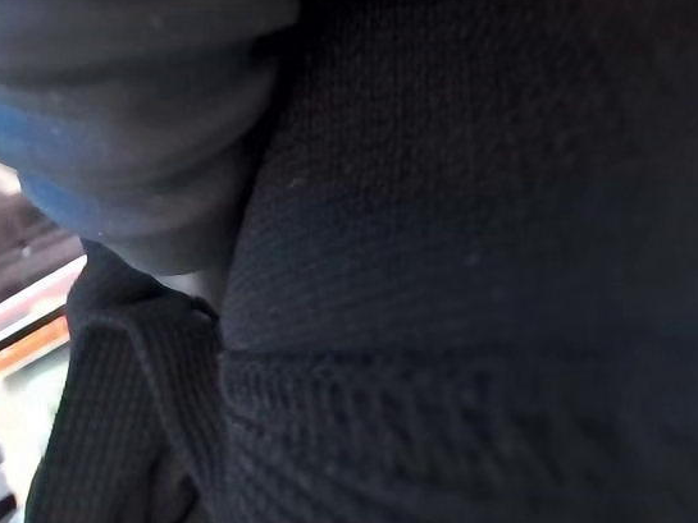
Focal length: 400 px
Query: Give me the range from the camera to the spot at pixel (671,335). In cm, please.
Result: 4.3cm.
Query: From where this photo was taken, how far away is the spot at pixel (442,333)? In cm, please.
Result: 5.1cm.
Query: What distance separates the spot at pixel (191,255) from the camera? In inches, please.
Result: 2.8in.
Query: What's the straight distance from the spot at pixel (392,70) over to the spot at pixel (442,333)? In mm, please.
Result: 42mm.
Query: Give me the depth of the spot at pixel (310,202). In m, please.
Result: 0.065m.
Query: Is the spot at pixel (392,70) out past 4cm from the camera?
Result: Yes.
